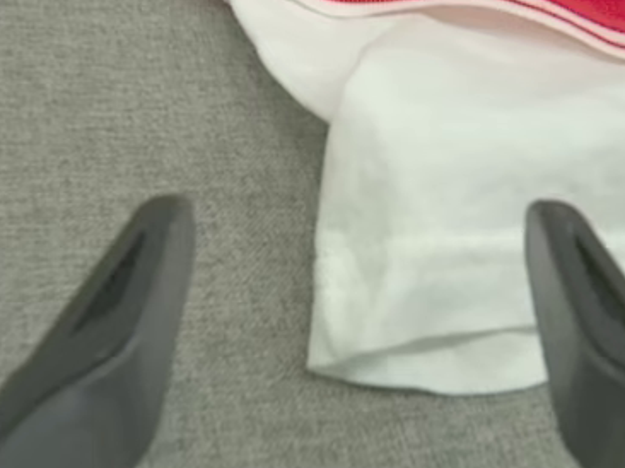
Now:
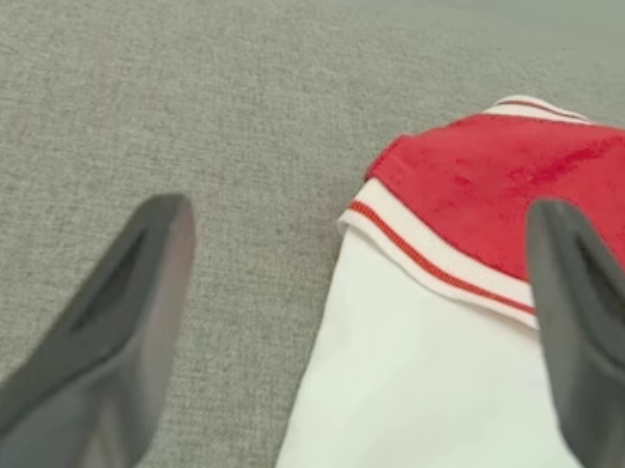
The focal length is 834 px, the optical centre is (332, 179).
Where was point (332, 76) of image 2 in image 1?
out of view
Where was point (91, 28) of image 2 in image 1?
out of view
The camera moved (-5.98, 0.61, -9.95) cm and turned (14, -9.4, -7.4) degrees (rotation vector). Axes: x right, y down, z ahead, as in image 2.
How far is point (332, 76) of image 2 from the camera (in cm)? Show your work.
Same point in image 1: out of view, so can't triangulate
Depth by eye ≈ 32.6 cm
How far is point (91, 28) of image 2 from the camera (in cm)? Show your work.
Same point in image 1: out of view, so can't triangulate
Depth by eye ≈ 30.6 cm
